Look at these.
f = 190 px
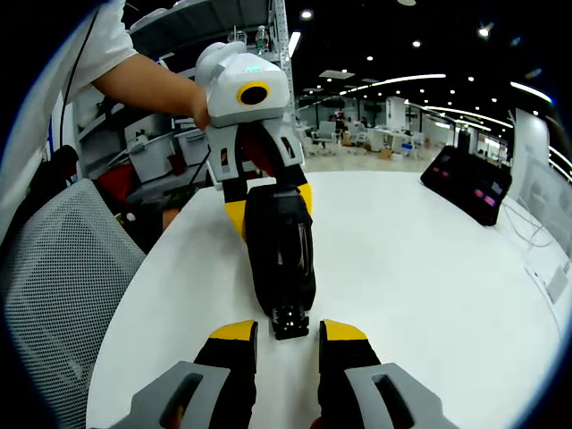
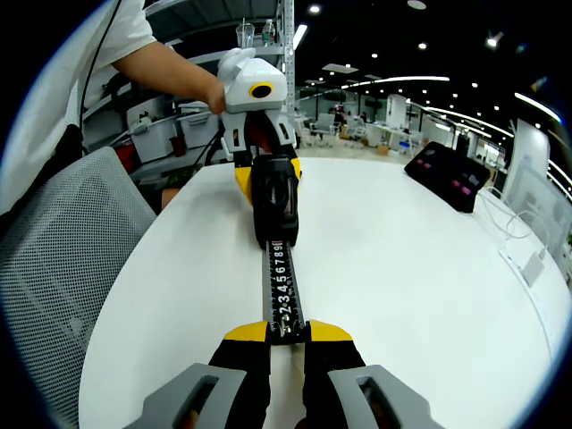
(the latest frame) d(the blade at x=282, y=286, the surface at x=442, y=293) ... 17 centimetres
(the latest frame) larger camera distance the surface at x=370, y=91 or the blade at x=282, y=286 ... the surface at x=370, y=91
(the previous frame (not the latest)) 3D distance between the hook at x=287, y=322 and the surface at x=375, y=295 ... 9 centimetres
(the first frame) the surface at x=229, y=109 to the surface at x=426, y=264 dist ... 26 centimetres
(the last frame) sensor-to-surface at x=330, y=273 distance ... 18 centimetres
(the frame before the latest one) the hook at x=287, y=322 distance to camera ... 13 centimetres
